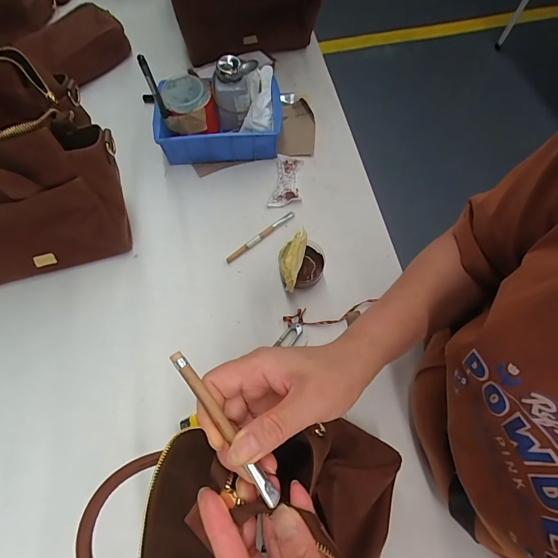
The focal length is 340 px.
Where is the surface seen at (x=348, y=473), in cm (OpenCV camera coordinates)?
(6.3, 17.7, 31.2)

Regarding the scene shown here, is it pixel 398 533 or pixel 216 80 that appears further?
pixel 216 80

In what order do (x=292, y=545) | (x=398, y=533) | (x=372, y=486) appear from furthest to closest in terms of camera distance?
(x=398, y=533)
(x=372, y=486)
(x=292, y=545)

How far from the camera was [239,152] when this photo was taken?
570 mm

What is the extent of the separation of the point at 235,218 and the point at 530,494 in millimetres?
472

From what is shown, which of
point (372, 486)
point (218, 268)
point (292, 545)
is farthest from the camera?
point (218, 268)

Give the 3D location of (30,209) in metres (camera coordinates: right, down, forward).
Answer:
(-0.308, -0.086, 0.425)

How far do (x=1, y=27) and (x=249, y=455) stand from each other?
0.916 metres

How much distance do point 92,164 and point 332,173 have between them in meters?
0.363

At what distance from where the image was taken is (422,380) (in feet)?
1.287

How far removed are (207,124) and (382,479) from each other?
54.7 cm

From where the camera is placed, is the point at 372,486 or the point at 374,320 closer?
the point at 374,320

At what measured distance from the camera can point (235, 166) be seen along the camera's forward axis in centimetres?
58.7

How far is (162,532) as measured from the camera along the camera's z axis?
10.39 inches

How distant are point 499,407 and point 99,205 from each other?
0.480 meters

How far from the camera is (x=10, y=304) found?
480 millimetres

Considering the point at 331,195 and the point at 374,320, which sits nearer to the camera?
the point at 374,320

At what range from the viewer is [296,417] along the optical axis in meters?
0.213

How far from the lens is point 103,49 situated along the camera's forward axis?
70.8 centimetres

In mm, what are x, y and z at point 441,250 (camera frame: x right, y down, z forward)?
(160, -28, 338)

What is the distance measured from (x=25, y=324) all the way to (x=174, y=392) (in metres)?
0.232

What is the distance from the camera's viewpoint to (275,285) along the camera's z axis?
1.664 feet

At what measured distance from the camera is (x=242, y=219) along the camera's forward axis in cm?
55.6
